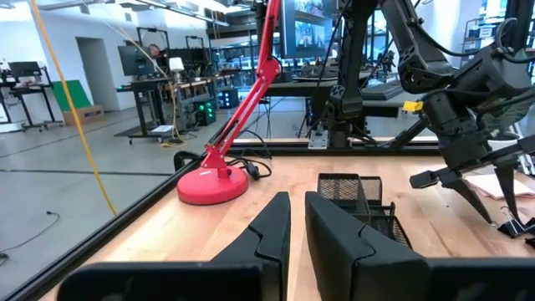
To center the binder clip @ 512,228 on the tool axis, the gripper moves 0.316 m to the right and 0.164 m down.
Ignoring sideways offset, the binder clip @ 512,228 is ahead of the fingertips along the gripper's axis by 0.210 m.
